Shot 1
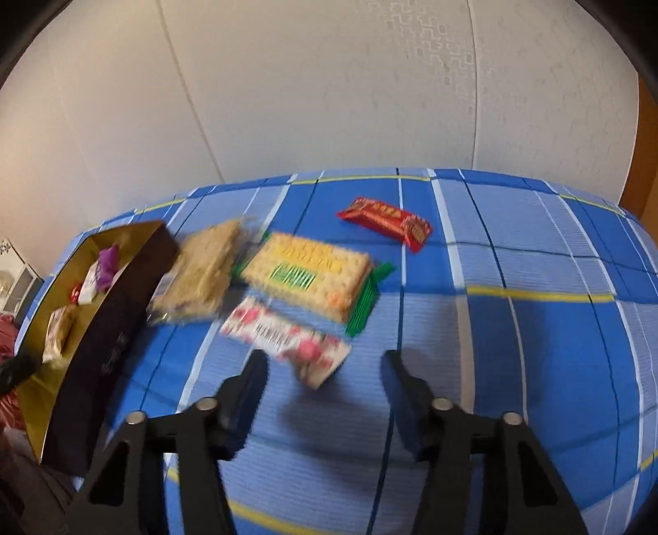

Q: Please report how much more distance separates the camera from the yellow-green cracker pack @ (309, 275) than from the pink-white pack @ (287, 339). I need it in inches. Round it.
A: 1 inch
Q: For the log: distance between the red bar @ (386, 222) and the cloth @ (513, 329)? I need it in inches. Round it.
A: 5 inches
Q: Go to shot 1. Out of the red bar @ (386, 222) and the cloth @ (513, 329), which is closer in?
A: The cloth
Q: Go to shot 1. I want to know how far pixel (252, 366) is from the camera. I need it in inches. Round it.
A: 4 inches
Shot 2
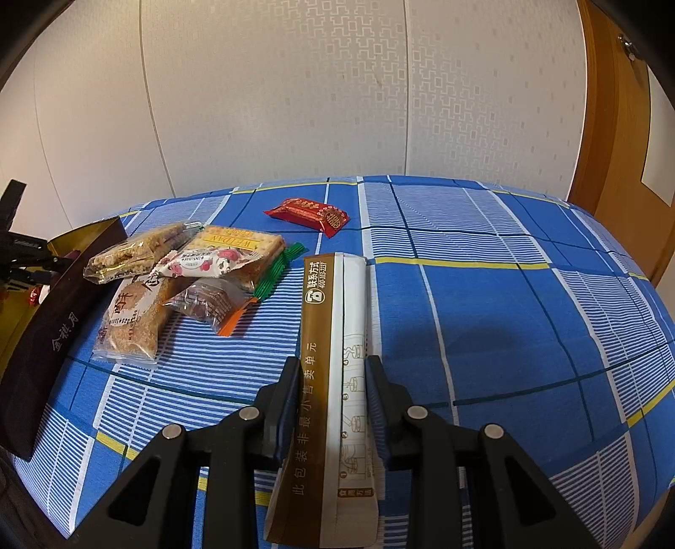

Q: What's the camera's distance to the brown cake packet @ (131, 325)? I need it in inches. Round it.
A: 5 inches
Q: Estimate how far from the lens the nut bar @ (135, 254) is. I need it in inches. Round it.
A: 6 inches
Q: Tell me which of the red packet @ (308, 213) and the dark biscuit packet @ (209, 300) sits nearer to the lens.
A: The dark biscuit packet
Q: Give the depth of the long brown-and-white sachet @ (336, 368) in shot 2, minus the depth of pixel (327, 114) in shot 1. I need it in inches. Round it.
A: -6 inches
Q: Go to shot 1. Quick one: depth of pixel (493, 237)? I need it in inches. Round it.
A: 7 inches
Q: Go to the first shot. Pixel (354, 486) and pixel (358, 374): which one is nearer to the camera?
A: Pixel (354, 486)
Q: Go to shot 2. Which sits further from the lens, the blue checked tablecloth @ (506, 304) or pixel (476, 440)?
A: The blue checked tablecloth @ (506, 304)
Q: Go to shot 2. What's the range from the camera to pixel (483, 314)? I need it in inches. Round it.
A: 6 inches
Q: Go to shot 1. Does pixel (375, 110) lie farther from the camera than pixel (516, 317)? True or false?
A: True
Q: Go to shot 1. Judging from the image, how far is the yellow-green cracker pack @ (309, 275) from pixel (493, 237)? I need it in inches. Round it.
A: 6 inches
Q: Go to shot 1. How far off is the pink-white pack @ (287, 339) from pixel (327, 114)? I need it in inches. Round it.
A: 11 inches
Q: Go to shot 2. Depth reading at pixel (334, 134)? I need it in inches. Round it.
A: 12 inches
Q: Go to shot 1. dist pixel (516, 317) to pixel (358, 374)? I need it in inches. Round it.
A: 4 inches
